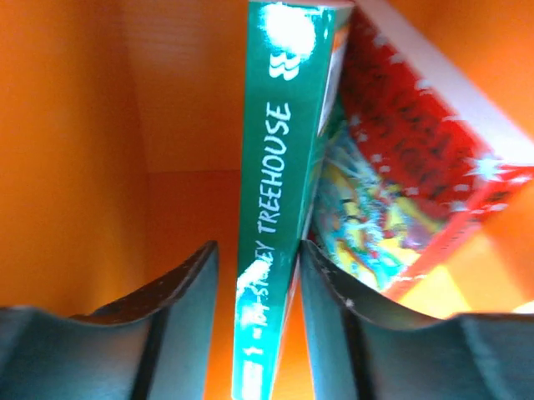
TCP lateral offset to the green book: Right: 1.1cm
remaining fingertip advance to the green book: 0.6cm
